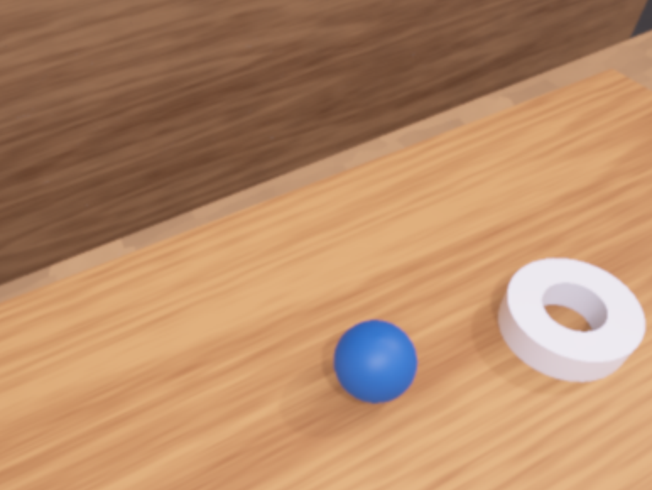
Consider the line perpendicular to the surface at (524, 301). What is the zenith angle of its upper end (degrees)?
About 0°

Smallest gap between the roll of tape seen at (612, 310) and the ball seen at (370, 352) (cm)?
About 6 cm

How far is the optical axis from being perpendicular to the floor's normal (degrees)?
About 47°

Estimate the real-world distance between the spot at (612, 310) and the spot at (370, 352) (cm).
About 13 cm

